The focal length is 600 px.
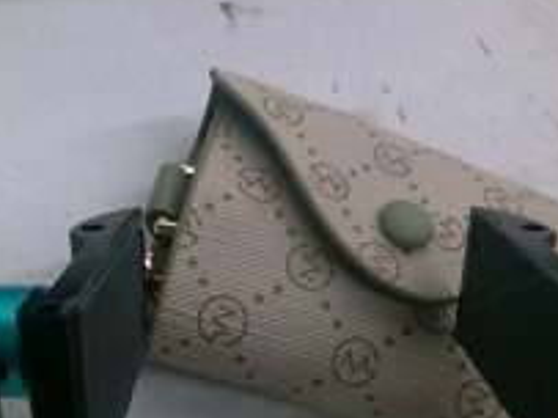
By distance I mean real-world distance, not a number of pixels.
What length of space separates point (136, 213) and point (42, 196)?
3.8 centimetres

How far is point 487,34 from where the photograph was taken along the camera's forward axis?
0.211 metres

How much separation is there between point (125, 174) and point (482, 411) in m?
0.090

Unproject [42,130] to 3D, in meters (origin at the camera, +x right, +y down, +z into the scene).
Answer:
(-0.053, -0.018, 0.133)

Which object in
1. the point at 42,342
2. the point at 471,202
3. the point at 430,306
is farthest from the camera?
the point at 471,202

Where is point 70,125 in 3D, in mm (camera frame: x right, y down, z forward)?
(-48, -19, 136)

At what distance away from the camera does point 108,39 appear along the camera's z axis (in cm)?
15.4

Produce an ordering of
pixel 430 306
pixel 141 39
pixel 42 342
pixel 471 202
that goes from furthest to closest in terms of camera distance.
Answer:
pixel 141 39 → pixel 471 202 → pixel 430 306 → pixel 42 342

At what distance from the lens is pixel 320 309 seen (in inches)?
4.58

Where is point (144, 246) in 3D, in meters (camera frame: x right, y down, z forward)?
(-0.022, 0.006, 0.098)

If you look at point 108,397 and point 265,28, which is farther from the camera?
point 265,28

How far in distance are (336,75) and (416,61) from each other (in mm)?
31

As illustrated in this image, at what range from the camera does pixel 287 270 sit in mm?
117

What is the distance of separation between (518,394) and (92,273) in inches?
2.42

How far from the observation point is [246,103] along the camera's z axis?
12.5 cm

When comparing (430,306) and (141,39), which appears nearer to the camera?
(430,306)

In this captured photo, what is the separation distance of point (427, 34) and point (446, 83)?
22 millimetres

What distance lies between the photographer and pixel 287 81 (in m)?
0.167

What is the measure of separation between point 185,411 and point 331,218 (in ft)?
0.153

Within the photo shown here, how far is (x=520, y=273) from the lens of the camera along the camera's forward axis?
86 millimetres

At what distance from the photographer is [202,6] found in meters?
0.173

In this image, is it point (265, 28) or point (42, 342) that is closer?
point (42, 342)

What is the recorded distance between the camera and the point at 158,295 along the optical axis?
103mm
